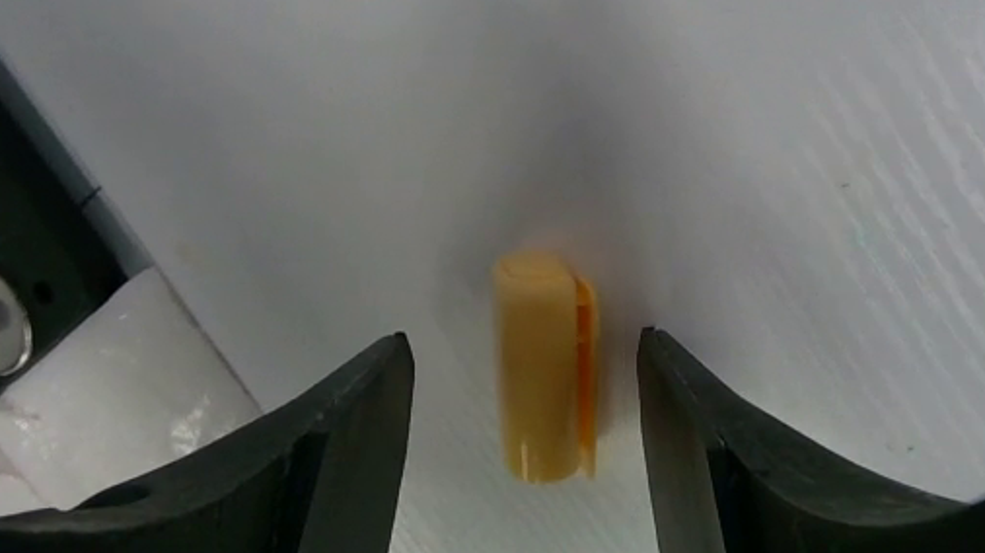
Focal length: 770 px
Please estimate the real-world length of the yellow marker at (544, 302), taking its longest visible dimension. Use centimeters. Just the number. 4.3
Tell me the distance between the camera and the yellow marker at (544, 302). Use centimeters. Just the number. 13.7
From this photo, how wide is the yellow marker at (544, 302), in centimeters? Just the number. 1.8
